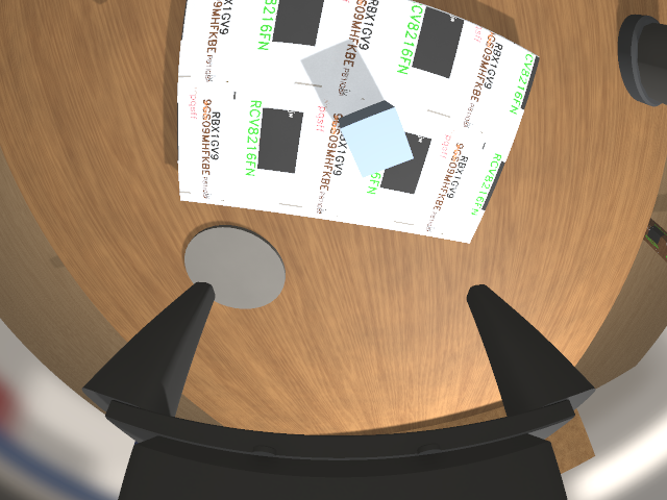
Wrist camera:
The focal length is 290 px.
distant one of the cube near (x=375, y=138), the coaster near (x=236, y=266) - the coaster
the book near (x=327, y=71) range from camera - 14 cm
proximity winner the spot at pixel (x=549, y=174) vs the spot at pixel (x=559, y=24) - the spot at pixel (x=559, y=24)
the spot at pixel (x=564, y=205) range from camera - 22 cm
the spot at pixel (x=233, y=296) depth value - 27 cm
lens-to-spot at pixel (x=391, y=294) distance - 28 cm
